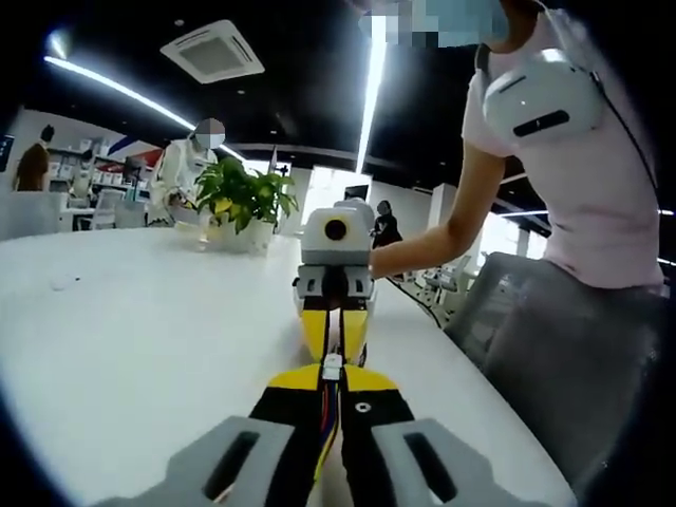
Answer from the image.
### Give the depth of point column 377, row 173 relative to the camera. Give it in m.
Roughly 5.34 metres.

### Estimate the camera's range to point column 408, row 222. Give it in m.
Point column 408, row 222 sits about 5.45 metres away.

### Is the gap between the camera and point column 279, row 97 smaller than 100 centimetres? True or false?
false

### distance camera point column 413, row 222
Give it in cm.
Point column 413, row 222 sits about 544 centimetres away.

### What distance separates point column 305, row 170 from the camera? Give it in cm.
I'd say 546 centimetres.

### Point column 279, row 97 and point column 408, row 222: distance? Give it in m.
Estimated: 4.16 metres.

